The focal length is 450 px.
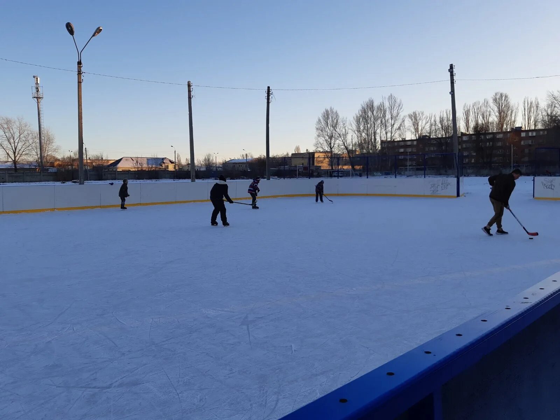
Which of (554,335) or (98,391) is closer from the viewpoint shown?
(554,335)

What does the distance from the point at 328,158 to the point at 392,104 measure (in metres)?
32.4

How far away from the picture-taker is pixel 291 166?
30.6 metres

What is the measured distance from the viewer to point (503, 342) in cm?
166

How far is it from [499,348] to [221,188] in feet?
34.2

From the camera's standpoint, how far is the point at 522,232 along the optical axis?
392 inches

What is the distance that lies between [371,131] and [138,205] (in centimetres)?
4448

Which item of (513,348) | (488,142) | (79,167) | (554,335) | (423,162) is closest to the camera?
(513,348)

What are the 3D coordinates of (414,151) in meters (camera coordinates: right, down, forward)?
(20.16, -8.80, 67.19)

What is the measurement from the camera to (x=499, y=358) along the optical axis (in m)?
1.69

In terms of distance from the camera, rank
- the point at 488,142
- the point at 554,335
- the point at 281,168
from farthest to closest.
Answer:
the point at 488,142 → the point at 281,168 → the point at 554,335

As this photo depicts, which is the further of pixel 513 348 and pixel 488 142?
pixel 488 142

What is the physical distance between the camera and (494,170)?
1566 inches

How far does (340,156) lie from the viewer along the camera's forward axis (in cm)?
2842

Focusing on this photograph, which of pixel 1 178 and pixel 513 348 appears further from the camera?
pixel 1 178

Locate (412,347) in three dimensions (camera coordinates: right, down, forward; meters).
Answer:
(1.04, 1.07, 3.49)

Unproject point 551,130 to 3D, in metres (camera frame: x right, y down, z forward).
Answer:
(28.80, -8.48, 47.47)

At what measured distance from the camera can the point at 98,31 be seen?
17.9m

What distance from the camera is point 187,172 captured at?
47875 millimetres

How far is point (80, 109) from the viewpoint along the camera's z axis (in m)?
18.6

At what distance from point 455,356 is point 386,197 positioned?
2490cm

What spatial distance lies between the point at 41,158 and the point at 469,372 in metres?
42.2

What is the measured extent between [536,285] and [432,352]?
3.26ft
